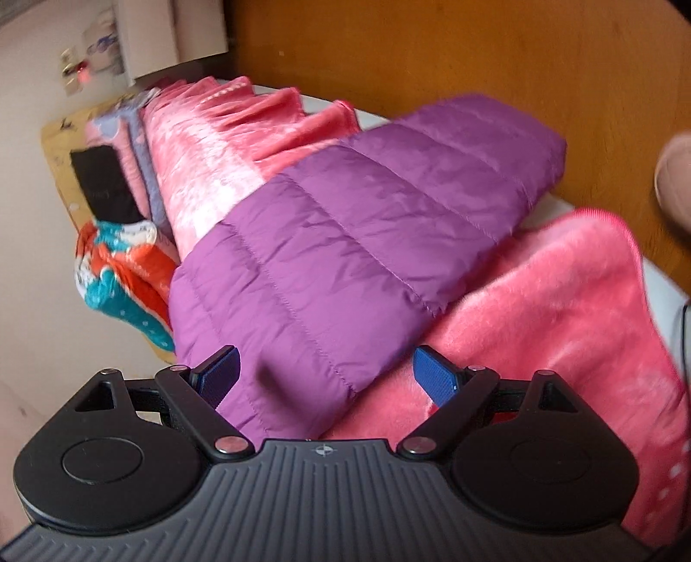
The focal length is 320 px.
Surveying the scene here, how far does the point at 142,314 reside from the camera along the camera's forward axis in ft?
3.636

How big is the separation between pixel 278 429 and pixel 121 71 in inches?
62.91

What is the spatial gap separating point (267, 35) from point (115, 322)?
182.5 centimetres

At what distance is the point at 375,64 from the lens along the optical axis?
51.7cm

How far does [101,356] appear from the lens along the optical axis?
1696 millimetres

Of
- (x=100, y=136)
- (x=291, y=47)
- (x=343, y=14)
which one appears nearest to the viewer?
(x=343, y=14)

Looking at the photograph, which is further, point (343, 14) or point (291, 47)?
point (291, 47)

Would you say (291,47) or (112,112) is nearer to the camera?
(291,47)

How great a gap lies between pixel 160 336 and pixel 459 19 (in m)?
1.498

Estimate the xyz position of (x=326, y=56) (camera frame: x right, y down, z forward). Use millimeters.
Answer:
(-29, -525, 611)

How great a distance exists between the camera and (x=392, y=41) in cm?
44.9

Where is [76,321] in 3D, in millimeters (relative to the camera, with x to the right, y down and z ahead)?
(-1643, 259, 1473)

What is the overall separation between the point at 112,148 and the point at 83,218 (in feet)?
1.917

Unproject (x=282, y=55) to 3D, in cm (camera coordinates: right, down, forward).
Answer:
(-16.4, -65.0, 74.0)

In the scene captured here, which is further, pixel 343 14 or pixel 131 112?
pixel 131 112

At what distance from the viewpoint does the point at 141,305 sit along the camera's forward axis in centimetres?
109.0

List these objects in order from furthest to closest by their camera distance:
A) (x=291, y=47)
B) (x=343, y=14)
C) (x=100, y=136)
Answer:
(x=100, y=136), (x=291, y=47), (x=343, y=14)

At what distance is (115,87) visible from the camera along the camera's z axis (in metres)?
0.996

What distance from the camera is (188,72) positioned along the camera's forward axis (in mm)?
1008

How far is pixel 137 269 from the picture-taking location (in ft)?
3.412

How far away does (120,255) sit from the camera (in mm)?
1025

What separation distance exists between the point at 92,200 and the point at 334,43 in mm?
1129

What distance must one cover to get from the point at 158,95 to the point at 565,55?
44.99 inches
